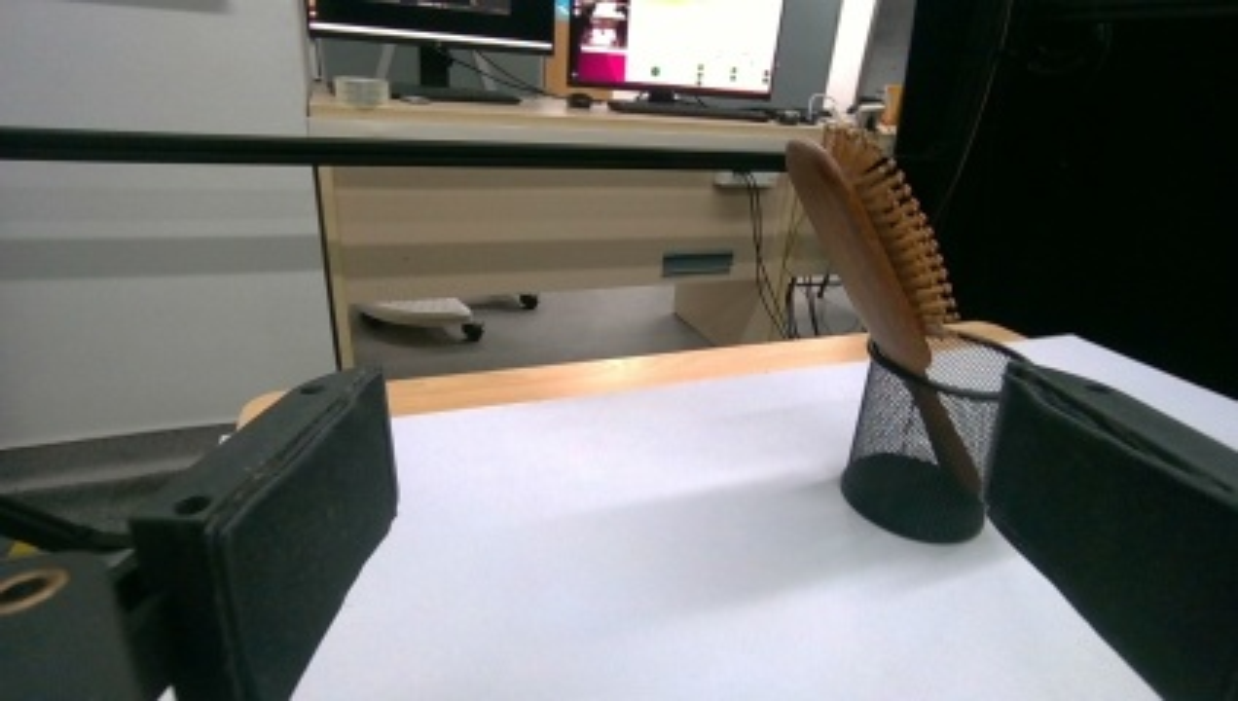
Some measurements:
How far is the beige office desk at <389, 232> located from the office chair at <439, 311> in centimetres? Around 62.3cm.
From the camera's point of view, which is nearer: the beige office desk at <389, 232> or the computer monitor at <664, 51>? Pretty sure it's the beige office desk.
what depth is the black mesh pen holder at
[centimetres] It's 33.9cm away.
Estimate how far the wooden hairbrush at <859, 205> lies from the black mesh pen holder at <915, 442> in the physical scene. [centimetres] Roughly 14.0cm.
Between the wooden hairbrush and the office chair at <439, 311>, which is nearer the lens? The wooden hairbrush is nearer.
